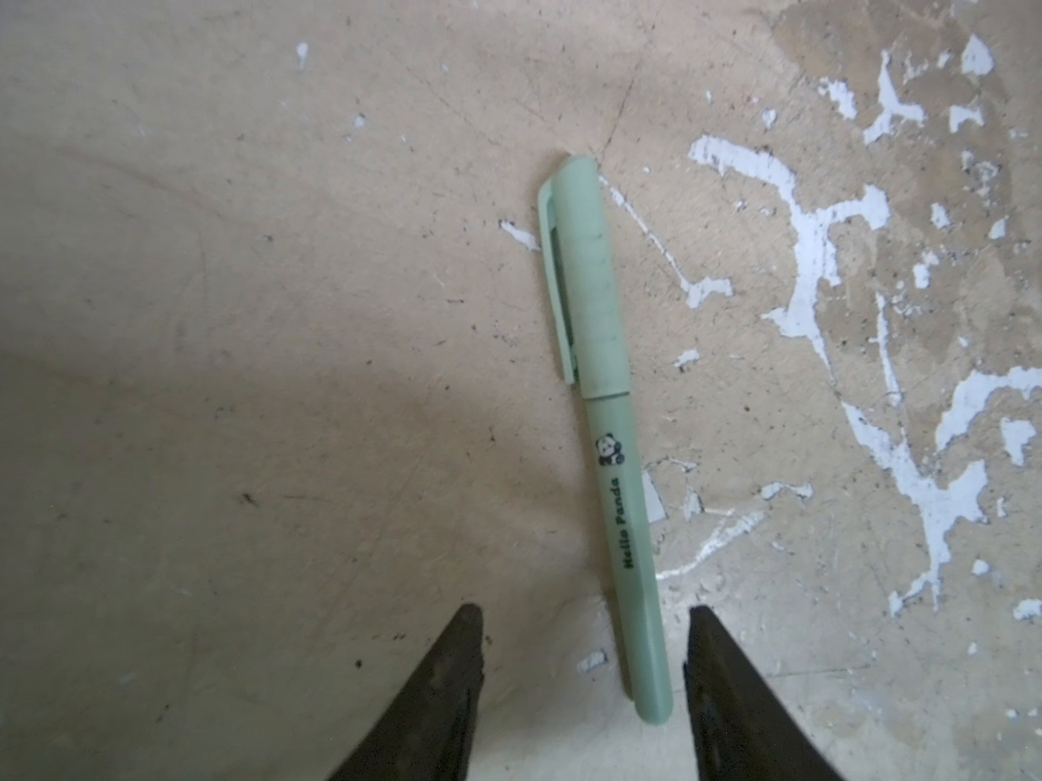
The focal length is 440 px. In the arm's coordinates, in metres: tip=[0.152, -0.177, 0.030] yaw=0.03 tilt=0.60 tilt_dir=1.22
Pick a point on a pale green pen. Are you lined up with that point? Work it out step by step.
Pale green pen: at (611, 434)
Going straight down, the gripper lands at: (564, 596)
Offset right in the image: about 0.009 m
Offset up in the image: about 0.040 m
Image right, in the arm's axes = (cos(yaw), sin(yaw)) = (cos(0.03), sin(0.03)) = (1.000, 0.030)
Image up, in the arm's axes = (-sin(yaw), cos(yaw)) = (-0.030, 1.000)
Move = offset right * image right + offset up * image up = 0.009 * (1.000, 0.030) + 0.040 * (-0.030, 1.000) = (0.008, 0.040) m
Target = tip + move = (0.152, -0.177) + (0.008, 0.040) = (0.160, -0.137) m
Distance to move = sqrt(0.008^2 + 0.040^2) = 0.041 m
Lined up (within 0.02 m)? 0.041 >= 0.02, so no
